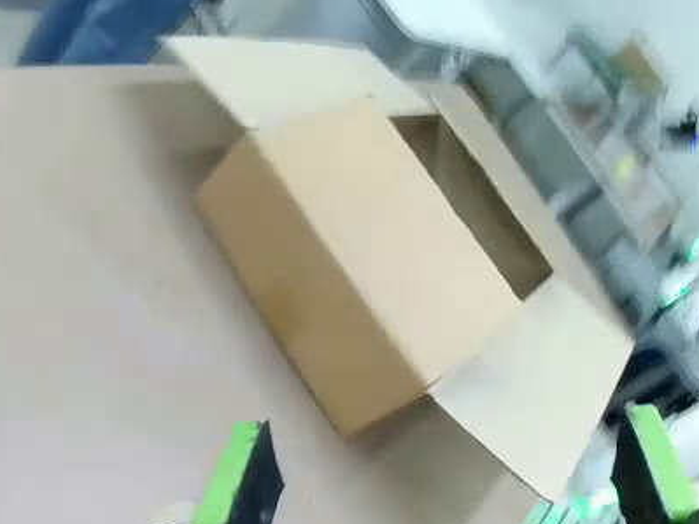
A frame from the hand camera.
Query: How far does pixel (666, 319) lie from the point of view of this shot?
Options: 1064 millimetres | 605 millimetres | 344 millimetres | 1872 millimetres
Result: 1872 millimetres
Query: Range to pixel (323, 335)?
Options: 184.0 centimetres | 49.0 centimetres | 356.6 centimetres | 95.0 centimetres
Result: 49.0 centimetres
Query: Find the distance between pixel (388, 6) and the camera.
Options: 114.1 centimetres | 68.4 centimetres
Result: 114.1 centimetres
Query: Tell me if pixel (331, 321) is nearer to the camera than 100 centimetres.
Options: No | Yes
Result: Yes
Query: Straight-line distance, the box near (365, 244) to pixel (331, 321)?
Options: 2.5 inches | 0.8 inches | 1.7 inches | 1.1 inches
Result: 2.5 inches
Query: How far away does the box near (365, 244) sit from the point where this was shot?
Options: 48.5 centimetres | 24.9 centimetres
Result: 48.5 centimetres
